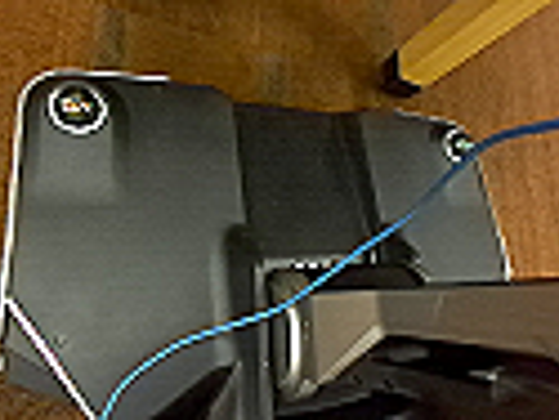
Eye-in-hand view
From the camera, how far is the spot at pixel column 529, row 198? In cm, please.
around 114.0 cm
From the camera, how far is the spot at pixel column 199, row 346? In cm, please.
around 40.0 cm
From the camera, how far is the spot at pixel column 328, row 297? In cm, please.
around 33.7 cm
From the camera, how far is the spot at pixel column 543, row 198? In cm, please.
around 116.4 cm
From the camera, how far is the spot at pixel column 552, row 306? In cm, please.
around 18.1 cm
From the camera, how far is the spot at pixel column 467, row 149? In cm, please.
around 63.0 cm
